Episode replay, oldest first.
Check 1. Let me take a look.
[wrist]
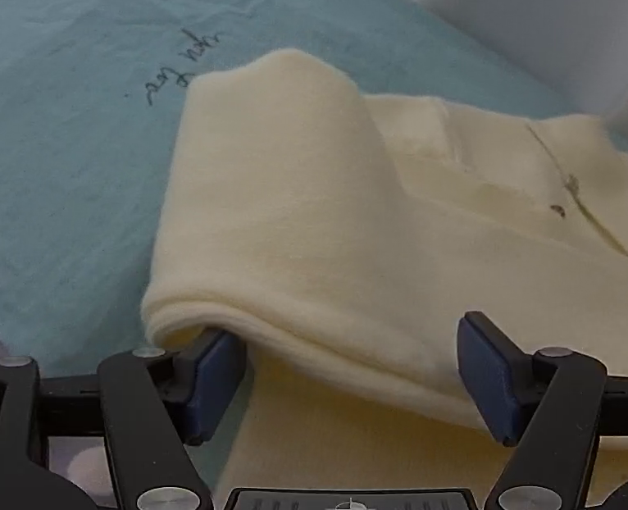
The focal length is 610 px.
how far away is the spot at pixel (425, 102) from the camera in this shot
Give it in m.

0.306

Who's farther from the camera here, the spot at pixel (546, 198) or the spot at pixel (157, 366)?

spot at pixel (546, 198)

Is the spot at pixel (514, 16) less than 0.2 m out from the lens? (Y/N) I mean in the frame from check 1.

N.

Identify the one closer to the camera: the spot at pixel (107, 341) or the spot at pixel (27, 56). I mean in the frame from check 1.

spot at pixel (107, 341)

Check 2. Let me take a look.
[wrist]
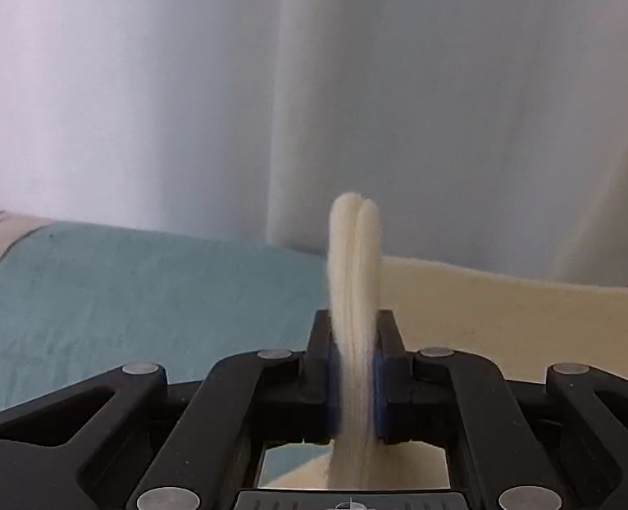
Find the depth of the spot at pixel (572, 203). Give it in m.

0.324

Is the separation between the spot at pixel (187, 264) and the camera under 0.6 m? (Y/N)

Y.

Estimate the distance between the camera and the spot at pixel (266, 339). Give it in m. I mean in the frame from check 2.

0.312

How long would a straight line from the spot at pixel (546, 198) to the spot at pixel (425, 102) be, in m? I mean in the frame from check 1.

0.079

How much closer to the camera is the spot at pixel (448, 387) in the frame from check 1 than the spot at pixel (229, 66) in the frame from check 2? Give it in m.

0.170

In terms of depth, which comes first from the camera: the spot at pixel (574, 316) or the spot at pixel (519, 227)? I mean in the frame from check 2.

spot at pixel (574, 316)

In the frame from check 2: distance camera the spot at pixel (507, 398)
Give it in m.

0.088

